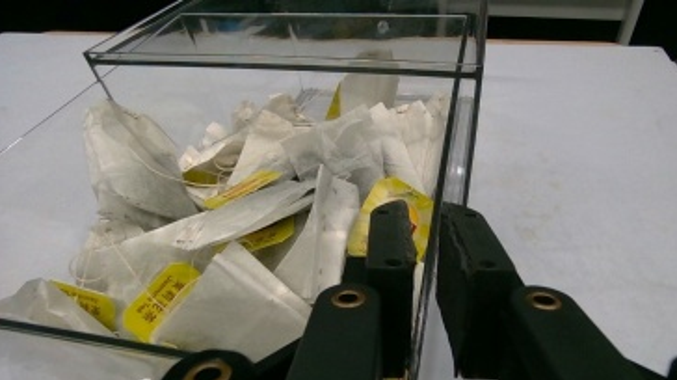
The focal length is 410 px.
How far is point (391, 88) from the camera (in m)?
0.178
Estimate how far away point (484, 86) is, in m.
0.355
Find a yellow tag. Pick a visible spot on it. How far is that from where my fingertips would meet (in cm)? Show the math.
Where the fingertips would meet: pixel (421, 254), depth ≈ 11.2 cm
Yellow tag: pixel (170, 287), depth ≈ 11.9 cm
Forward = object depth - fingertip depth = 11.9 - 11.2 = 0.7 cm
Right of the fingertips ≈ -7.4 cm
Down from the fingertips ≈ 1.0 cm
Distance = √(forward² + right² + down²) = √(0.7² + (-7.4)² + 1.0²) = 7.5 cm
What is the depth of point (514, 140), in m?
0.295
